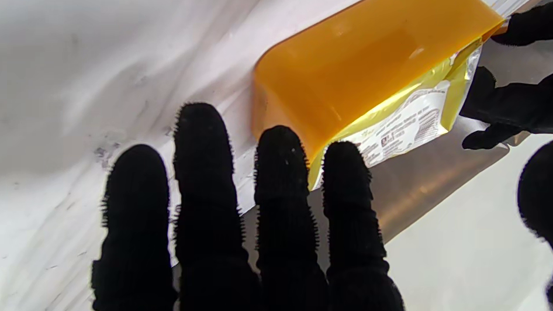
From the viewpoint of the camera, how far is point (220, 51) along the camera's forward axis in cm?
14.8

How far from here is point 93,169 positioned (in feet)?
0.529

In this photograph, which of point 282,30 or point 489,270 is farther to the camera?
point 489,270

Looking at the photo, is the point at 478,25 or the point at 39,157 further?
the point at 478,25

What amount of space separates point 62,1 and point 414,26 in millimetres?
169

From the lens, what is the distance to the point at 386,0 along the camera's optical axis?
0.187 meters

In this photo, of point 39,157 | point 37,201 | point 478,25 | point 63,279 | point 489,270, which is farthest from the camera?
point 489,270

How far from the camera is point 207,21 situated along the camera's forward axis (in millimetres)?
127

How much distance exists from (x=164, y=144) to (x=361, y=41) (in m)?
0.125

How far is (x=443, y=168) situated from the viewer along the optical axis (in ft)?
1.765

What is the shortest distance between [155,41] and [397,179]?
49.6 centimetres

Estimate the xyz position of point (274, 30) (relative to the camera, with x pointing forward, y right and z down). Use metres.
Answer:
(0.160, -0.001, -0.062)

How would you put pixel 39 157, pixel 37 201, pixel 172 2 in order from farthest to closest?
1. pixel 37 201
2. pixel 39 157
3. pixel 172 2

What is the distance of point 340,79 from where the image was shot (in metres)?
0.164

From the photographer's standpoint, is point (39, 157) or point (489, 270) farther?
point (489, 270)

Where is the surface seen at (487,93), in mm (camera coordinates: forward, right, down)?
(225, 152, -45)

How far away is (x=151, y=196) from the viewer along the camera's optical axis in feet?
0.314

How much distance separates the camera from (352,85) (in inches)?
6.44

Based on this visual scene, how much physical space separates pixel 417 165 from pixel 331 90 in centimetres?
44.1

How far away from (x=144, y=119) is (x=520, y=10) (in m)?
0.743

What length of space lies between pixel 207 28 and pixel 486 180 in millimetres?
561

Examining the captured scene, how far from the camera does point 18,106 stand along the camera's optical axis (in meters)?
0.106

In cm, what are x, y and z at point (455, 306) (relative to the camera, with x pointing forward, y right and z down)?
(47.2, 27.3, 22.9)
